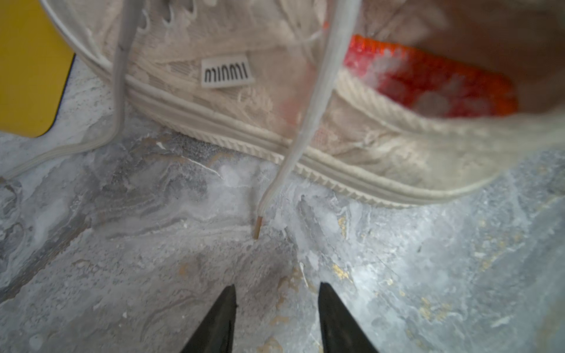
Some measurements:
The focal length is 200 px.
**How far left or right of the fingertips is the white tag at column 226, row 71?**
From here, 2cm left.

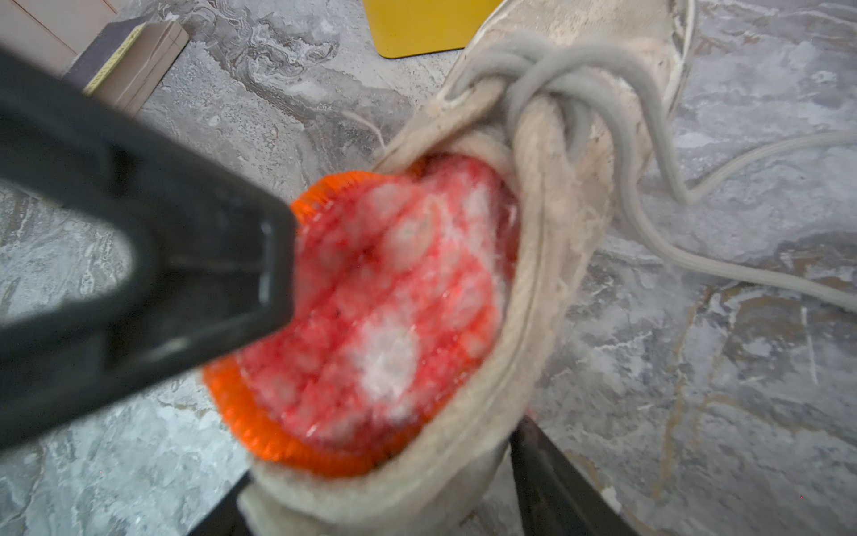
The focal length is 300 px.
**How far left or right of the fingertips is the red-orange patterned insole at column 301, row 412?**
From here, 2cm left.

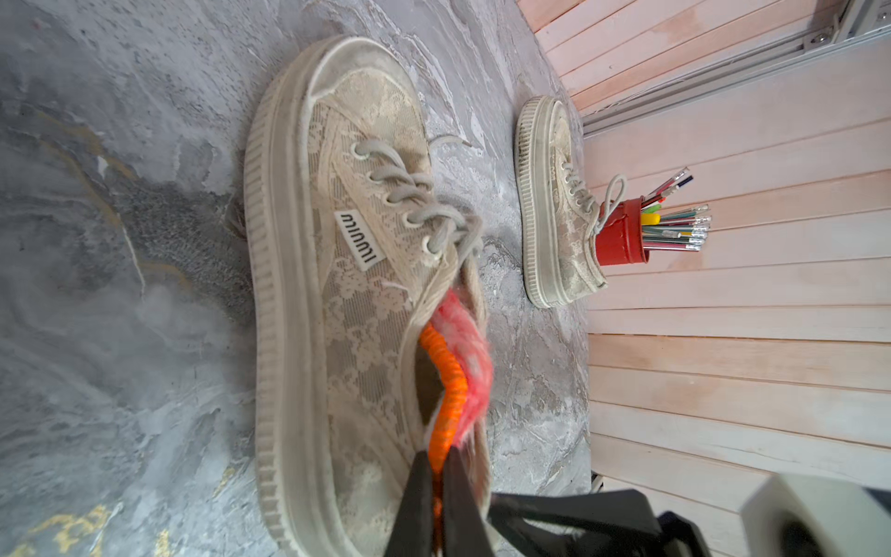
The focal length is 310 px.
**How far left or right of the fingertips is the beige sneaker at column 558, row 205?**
From here, 14cm right.

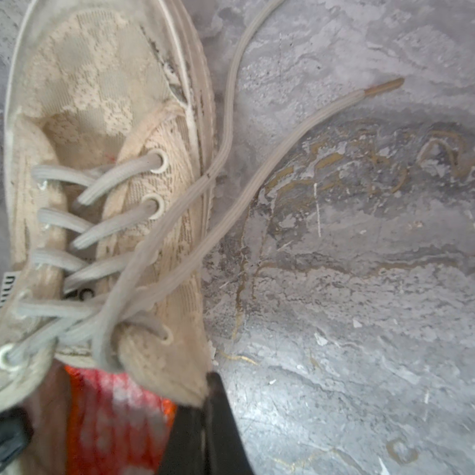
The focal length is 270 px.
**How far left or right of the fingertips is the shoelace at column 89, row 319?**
From here, 4cm left.

